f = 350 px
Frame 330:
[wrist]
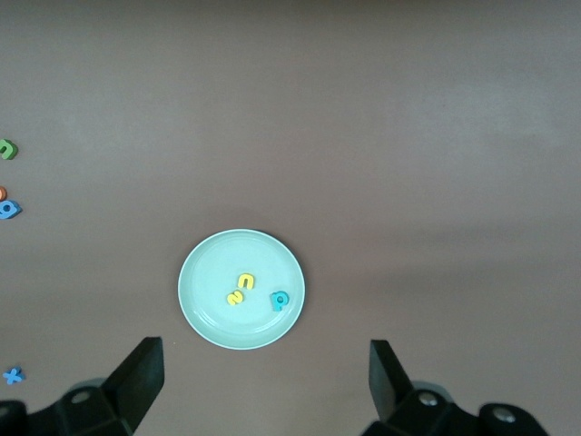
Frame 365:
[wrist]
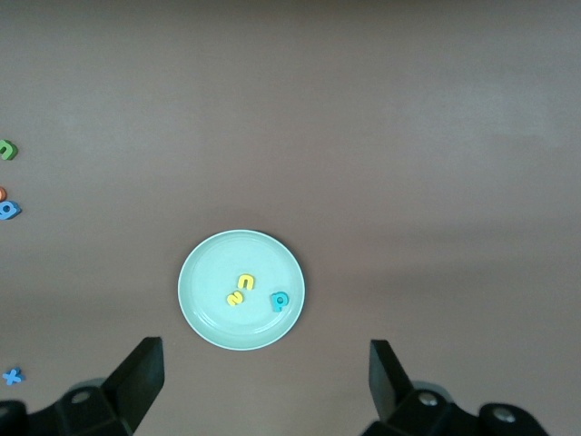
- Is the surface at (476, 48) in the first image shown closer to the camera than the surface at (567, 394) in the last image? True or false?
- true
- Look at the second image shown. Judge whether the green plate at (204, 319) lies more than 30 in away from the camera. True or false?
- false
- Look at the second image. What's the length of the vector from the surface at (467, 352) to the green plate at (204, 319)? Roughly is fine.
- 18 in
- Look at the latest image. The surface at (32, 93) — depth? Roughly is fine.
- 20 in
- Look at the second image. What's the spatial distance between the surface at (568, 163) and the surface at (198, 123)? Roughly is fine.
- 23 in
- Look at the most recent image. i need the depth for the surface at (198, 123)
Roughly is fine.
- 21 in
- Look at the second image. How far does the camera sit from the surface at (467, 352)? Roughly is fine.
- 24 in
